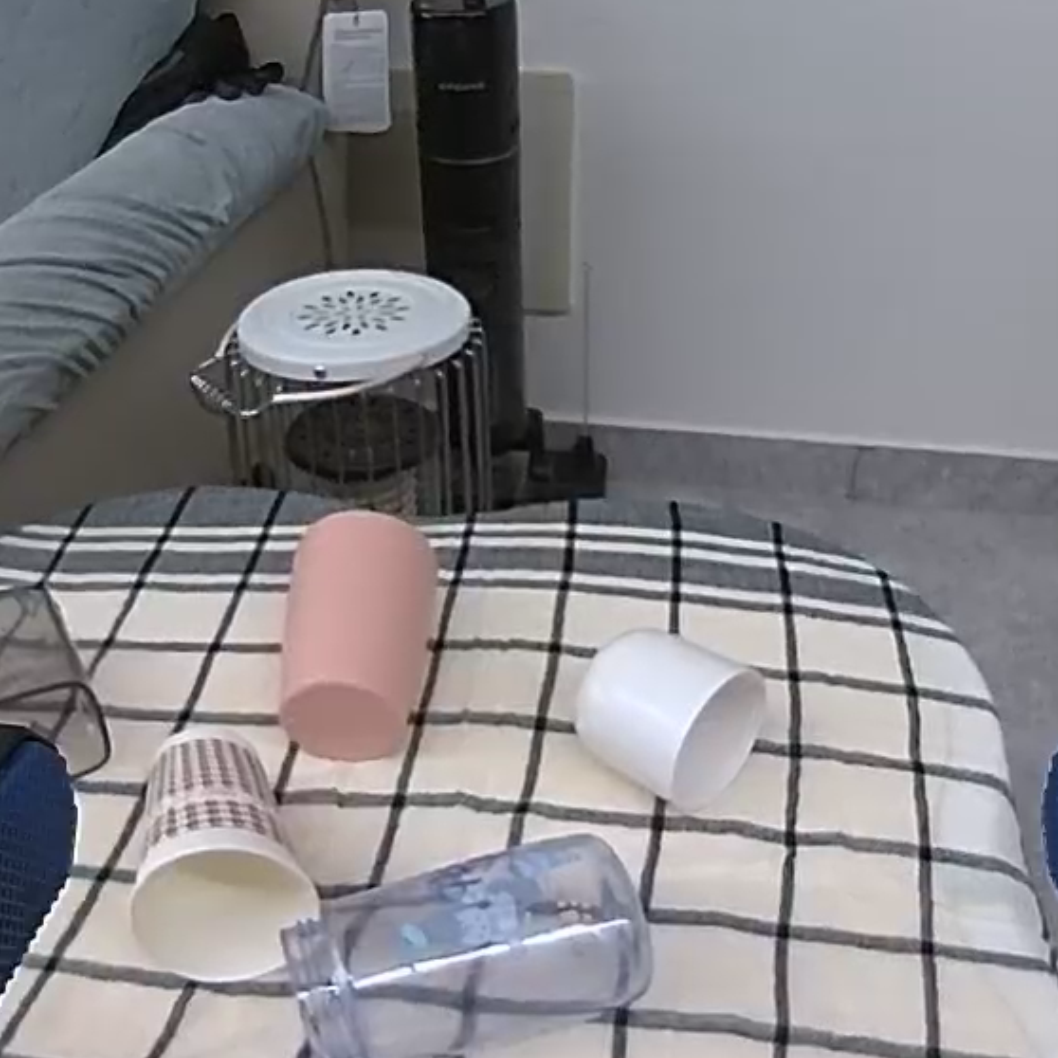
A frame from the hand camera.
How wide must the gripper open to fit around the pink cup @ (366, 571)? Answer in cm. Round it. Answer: approximately 7 cm
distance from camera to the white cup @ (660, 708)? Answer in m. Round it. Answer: approximately 0.49 m
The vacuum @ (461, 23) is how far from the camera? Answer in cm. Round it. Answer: approximately 116 cm
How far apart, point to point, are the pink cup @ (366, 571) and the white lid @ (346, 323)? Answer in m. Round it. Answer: approximately 0.37 m
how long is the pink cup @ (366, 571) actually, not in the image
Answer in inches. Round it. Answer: approximately 5 in
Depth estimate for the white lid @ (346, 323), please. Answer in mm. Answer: approximately 892 mm
